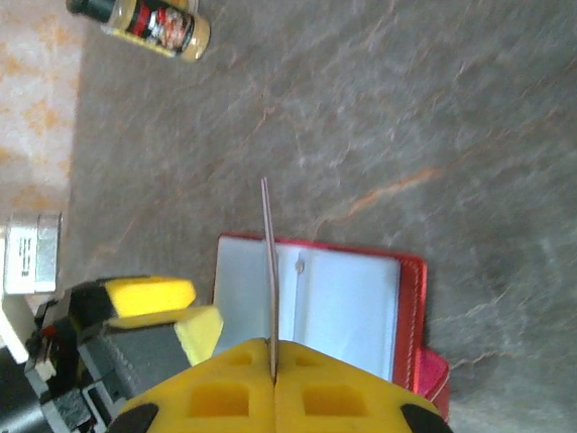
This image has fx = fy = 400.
Query: Where along the depth axis is the open card holder at pixel column 410, row 286, counting from the camera? (in meters) Roughly is fine.
Result: 0.18 m.
Query: nearer the camera? the spot at pixel column 315, row 56 or the spot at pixel column 142, row 77
Result: The spot at pixel column 315, row 56.
Query: At what distance from the camera does the spot at pixel column 511, row 343 appear? (in meters) Roughly is fine.
Result: 0.16 m.
Query: For this photo, is the spot at pixel column 391, row 332 or the spot at pixel column 214, row 422 closer to the camera?
Result: The spot at pixel column 214, row 422.
